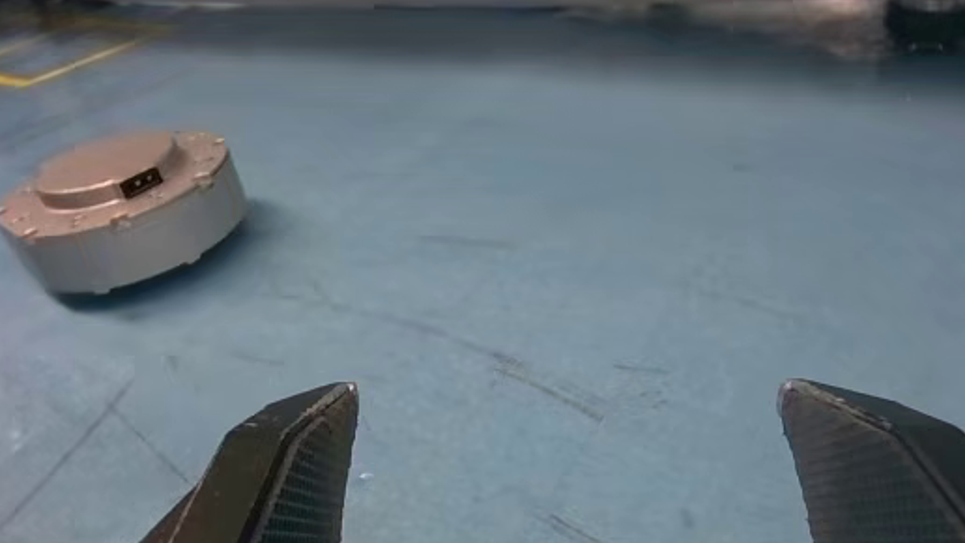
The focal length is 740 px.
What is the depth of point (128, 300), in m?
0.287
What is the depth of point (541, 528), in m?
0.174
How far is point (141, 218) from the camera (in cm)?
27.3
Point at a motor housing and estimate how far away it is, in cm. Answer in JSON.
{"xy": [122, 210], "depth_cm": 27.5}
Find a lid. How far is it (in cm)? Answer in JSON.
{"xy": [115, 169], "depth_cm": 28.6}
